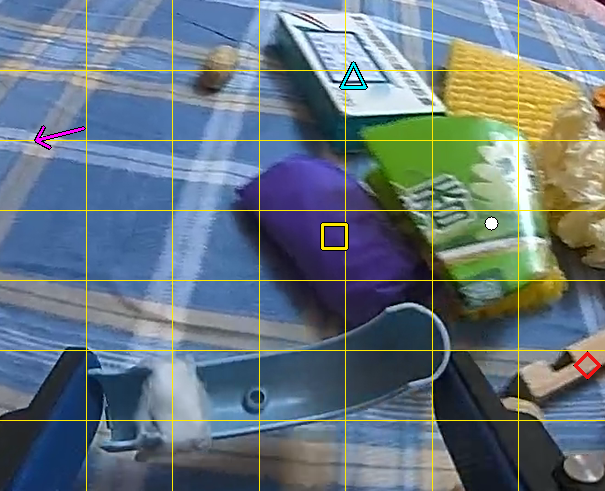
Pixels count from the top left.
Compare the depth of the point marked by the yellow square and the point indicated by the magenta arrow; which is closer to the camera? The point marked by the yellow square is the nearer one.
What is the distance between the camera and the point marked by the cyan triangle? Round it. Looks like 23 centimeters.
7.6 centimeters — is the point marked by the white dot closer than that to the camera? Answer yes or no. no
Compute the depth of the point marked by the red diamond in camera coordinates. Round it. Close to 17 centimeters.
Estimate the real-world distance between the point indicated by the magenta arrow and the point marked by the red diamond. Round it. Just about 22 centimeters.
